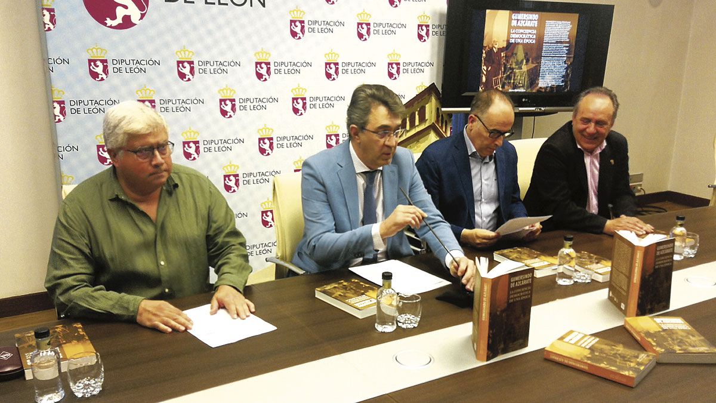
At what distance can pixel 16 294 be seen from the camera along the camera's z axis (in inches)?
126

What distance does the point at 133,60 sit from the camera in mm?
3143

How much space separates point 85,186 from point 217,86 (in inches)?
66.4

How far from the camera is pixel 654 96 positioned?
5.52 meters

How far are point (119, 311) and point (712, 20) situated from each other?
19.7 feet

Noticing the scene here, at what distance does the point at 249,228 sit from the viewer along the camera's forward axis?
3678 mm

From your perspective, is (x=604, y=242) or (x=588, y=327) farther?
(x=604, y=242)

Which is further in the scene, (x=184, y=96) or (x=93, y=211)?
(x=184, y=96)

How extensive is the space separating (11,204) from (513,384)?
2983 millimetres

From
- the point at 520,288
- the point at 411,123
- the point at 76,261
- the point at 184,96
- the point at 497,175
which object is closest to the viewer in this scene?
the point at 520,288

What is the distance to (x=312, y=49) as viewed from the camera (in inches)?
145

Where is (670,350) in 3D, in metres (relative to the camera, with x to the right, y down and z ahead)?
(0.80, 0.38, 1.39)

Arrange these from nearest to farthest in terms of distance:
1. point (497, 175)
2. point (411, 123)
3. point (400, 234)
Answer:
point (400, 234)
point (497, 175)
point (411, 123)

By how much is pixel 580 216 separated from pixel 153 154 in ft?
6.14

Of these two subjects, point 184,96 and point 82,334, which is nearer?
point 82,334

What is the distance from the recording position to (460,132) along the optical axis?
9.15 feet

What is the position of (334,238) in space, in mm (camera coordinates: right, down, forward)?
(-88, 138, 2043)

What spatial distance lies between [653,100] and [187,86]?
459 cm

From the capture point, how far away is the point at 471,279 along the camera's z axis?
1773 mm

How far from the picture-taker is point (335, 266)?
2.16m

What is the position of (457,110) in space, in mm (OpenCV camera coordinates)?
(758, -692, 4148)

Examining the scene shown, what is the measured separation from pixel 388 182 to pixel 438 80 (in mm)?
2183

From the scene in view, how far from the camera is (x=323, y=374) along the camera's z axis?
1.31m
